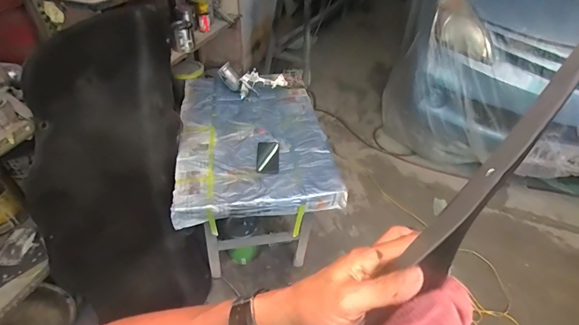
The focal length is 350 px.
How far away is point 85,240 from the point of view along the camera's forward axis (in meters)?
1.172

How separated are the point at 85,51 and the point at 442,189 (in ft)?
6.304

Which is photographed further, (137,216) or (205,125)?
(205,125)

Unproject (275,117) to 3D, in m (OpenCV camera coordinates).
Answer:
(-0.061, -0.197, 1.533)

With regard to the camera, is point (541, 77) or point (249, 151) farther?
point (541, 77)

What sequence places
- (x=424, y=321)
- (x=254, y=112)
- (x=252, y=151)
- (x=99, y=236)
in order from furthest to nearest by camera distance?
(x=254, y=112), (x=252, y=151), (x=99, y=236), (x=424, y=321)

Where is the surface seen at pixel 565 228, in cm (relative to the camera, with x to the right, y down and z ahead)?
(150.1, 35.9, 193.0)

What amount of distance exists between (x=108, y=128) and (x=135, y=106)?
110 mm

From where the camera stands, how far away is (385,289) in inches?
10.43

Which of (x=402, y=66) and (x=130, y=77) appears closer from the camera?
(x=130, y=77)

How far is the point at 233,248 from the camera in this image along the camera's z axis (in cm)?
159.3

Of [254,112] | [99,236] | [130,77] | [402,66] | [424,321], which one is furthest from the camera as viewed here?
[402,66]

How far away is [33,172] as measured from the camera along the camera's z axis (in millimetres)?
967

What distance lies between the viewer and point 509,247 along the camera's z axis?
6.097 feet

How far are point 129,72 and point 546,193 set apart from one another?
2.290m

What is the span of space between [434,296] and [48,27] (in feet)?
3.538

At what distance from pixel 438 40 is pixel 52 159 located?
1.805 metres

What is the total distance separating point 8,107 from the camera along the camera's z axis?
87.9 cm

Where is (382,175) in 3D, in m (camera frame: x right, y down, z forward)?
(0.658, 0.089, 2.492)

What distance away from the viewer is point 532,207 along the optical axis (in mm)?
2081

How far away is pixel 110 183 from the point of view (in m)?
1.144

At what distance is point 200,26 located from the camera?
6.489 feet

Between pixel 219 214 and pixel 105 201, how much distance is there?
38.0cm
